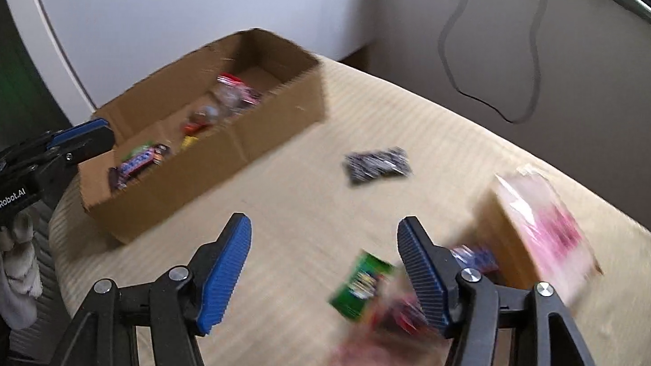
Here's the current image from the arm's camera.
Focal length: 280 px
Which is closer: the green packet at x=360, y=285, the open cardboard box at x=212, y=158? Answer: The green packet.
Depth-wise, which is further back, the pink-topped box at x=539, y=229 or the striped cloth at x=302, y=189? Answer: The striped cloth.
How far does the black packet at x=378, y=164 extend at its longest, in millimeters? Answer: Approximately 56 mm.
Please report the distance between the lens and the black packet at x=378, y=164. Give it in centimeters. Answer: Approximately 23.0 cm.
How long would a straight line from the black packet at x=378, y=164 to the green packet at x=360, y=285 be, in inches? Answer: Approximately 4.0 in.
